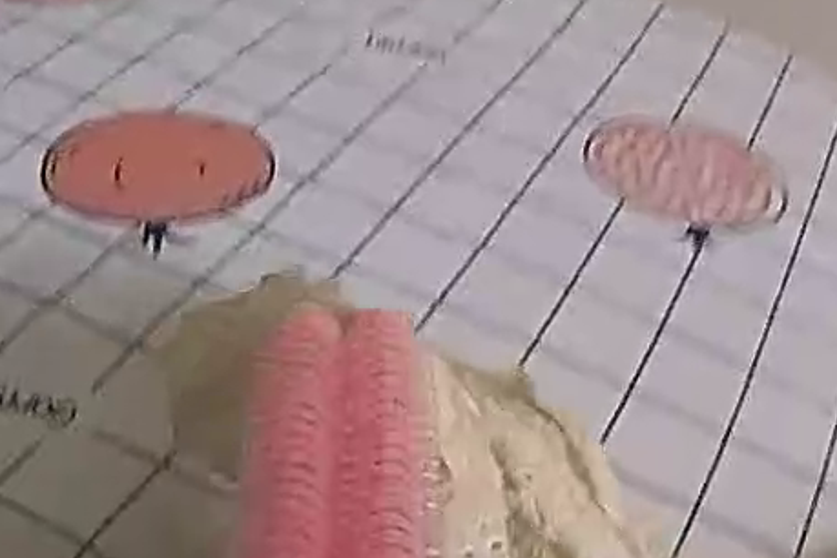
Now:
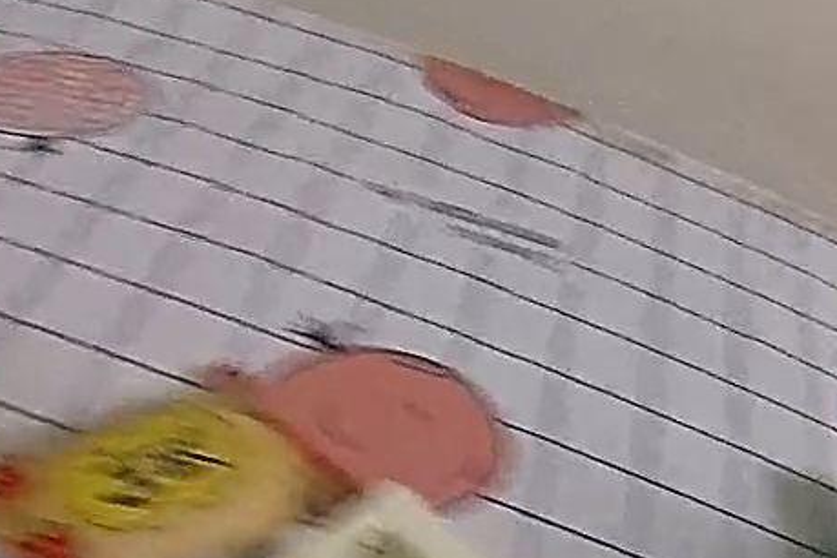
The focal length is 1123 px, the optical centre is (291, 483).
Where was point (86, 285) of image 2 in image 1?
[773, 400]
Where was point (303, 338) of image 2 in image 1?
out of view
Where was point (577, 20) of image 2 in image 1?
out of view
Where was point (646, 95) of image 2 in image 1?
out of view
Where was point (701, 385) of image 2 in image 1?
out of view
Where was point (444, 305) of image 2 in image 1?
out of view
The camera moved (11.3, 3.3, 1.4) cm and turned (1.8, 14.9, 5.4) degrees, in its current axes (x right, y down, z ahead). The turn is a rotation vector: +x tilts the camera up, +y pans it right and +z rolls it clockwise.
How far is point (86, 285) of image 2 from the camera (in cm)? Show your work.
In image 1: (773, 400)
Lens distortion: too large to triangulate
Depth by eye ≈ 30.6 cm
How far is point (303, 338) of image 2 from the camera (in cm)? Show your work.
In image 1: out of view, so can't triangulate
Depth by eye ≈ 30.8 cm
